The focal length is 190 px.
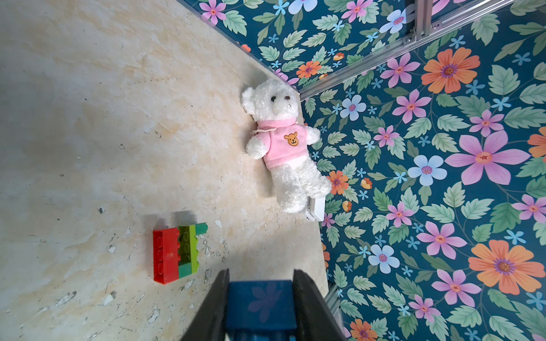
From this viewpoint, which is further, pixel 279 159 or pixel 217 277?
pixel 279 159

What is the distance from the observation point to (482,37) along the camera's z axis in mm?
496

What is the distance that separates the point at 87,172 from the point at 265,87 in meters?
0.361

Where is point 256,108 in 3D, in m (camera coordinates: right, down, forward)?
(-0.019, -0.143, 0.464)

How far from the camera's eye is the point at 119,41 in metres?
0.279

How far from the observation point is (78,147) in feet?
0.732

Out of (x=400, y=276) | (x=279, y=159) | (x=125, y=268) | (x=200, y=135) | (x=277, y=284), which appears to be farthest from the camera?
(x=400, y=276)

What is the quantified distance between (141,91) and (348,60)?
65.6cm

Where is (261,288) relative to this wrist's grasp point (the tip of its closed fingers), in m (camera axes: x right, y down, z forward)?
(-0.001, -0.006, -0.017)

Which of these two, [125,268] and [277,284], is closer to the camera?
[277,284]

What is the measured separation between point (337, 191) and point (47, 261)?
0.743 metres

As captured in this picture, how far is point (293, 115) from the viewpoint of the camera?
0.448 meters

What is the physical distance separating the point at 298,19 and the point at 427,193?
59.1 centimetres

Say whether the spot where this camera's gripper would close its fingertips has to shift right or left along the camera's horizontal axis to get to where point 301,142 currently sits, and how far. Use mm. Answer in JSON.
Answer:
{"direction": "right", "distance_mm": 94}

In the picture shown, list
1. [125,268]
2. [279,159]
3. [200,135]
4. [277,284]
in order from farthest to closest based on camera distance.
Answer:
[279,159] → [200,135] → [125,268] → [277,284]

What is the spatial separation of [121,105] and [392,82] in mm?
741

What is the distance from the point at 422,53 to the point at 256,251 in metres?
0.720

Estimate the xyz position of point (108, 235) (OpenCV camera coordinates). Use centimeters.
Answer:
(-18.8, 7.3, 23.0)

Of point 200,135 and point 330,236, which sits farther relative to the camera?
point 330,236

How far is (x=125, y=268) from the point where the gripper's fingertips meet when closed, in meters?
0.233

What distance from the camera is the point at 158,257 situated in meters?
0.255

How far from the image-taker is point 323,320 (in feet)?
0.202

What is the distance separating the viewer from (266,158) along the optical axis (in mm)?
470

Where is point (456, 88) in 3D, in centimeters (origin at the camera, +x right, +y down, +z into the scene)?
(53.7, -21.7, 52.7)

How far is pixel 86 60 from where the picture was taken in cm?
24.5

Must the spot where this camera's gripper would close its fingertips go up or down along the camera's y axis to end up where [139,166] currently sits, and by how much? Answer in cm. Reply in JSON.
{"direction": "up", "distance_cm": 5.8}

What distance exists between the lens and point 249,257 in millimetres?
406
